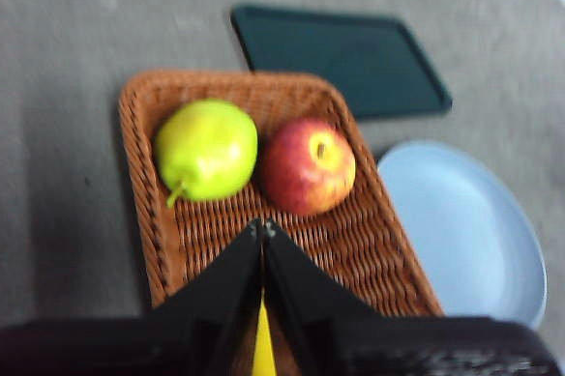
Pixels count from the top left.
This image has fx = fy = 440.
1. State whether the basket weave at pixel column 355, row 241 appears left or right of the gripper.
right
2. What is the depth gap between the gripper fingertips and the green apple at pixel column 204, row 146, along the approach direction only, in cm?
15.8 centimetres
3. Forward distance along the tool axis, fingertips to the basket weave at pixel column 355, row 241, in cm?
19.3 centimetres
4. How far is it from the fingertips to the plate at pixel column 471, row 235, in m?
0.396 metres
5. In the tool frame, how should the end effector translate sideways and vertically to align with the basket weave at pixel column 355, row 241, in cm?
right by 7.5 centimetres and down by 12.7 centimetres
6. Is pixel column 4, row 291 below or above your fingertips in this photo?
below
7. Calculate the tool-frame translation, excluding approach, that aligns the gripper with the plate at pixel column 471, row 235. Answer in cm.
right by 21.6 centimetres and down by 17.7 centimetres
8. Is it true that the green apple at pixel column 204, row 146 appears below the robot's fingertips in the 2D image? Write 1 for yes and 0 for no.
0
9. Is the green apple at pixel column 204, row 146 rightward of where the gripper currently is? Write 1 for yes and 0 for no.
0
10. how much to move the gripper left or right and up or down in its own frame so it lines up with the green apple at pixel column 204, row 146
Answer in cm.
left by 3.9 centimetres and down by 3.2 centimetres
